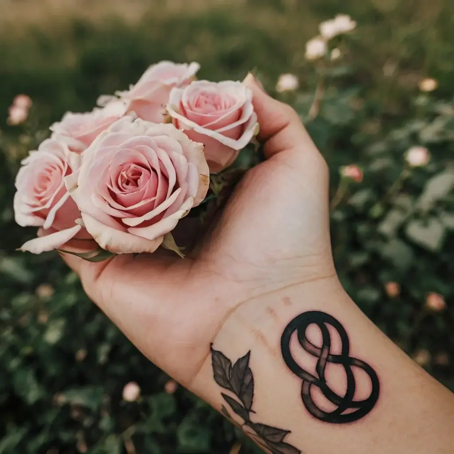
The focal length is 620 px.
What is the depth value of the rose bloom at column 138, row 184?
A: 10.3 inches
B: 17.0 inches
A
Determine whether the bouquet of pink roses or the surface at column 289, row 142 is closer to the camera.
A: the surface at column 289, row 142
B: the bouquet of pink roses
B
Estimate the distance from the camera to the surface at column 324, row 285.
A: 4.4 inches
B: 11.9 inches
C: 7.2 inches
B
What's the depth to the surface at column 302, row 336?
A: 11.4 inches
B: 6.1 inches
A
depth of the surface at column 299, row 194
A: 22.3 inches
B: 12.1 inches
B
